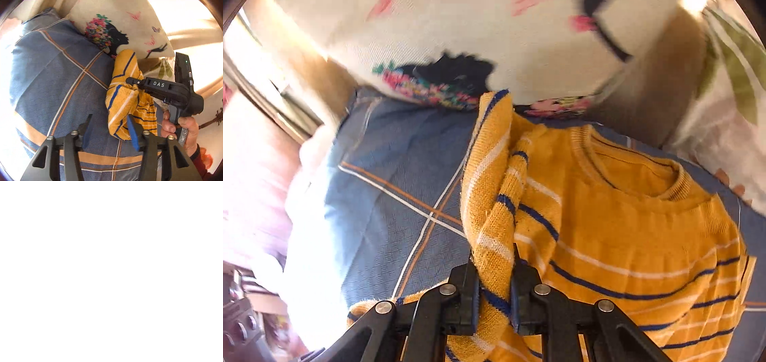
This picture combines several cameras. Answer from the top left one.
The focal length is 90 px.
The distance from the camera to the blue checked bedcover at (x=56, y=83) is 6.4 inches.
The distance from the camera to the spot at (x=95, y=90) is 9.1 inches.
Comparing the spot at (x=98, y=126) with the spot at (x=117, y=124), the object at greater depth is the spot at (x=98, y=126).
